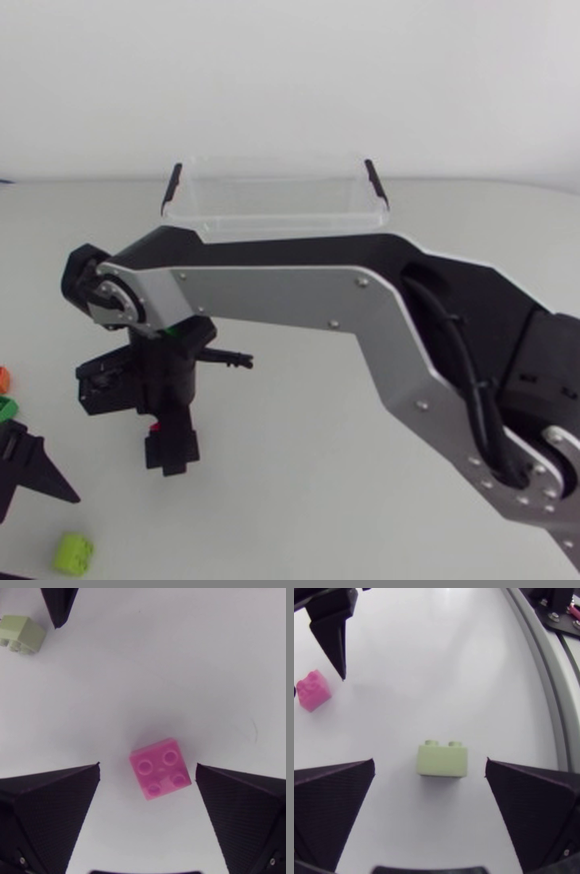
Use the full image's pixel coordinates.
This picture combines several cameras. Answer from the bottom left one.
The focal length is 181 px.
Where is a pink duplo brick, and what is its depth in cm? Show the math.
Location: (160, 770)
Edges: (137, 777), (184, 759)
Span in pixels = sqrt((184 - 137)^2 + (777 - 759)^2) = 50 px
Real span ≈ 3.1 cm
Distance from the camera = focal length * real span / span in pixels = 181 * 3.1 / 50 = 11.2 cm
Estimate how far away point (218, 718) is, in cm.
12.9
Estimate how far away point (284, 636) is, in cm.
13.1
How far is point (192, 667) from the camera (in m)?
0.127
